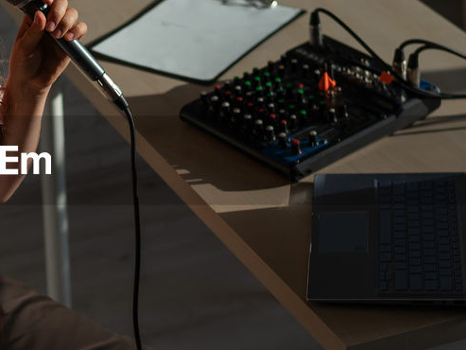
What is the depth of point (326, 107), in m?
1.71
